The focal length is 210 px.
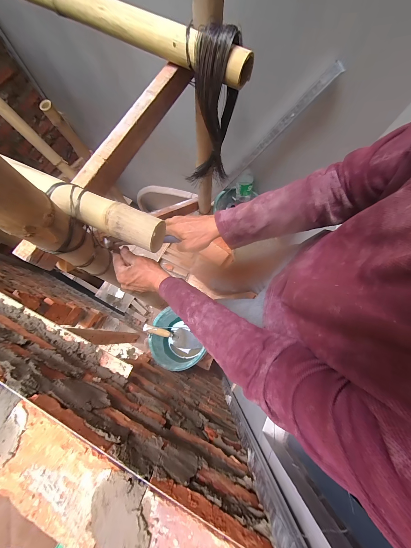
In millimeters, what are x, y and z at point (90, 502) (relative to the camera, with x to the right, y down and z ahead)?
(-148, 292, 268)

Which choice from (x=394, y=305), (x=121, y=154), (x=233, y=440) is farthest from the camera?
(x=233, y=440)

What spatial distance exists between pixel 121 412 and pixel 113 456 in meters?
0.122

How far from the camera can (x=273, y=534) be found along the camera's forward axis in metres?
0.284

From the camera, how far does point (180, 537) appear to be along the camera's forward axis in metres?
0.255

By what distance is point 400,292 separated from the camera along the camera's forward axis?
0.184 metres

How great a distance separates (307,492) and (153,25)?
91.8cm

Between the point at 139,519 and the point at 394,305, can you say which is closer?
the point at 394,305

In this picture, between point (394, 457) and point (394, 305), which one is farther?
point (394, 305)

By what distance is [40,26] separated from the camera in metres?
0.810

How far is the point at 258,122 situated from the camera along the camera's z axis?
0.802 m

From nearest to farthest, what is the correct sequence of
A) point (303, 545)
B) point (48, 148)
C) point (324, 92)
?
point (303, 545) < point (324, 92) < point (48, 148)

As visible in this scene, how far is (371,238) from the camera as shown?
246mm

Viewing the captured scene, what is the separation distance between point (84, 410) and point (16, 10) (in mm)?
1368

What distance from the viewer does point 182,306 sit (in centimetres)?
36.9

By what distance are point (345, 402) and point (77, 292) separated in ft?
6.094

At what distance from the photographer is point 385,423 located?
0.454 ft

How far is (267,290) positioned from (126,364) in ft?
1.354

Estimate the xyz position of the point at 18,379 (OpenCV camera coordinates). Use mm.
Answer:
(-299, 169, 335)

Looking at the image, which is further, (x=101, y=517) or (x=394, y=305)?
(x=101, y=517)

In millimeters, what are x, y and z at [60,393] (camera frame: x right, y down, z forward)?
(-249, 205, 360)

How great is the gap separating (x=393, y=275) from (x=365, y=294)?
38mm

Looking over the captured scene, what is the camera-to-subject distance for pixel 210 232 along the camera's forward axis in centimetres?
40.1
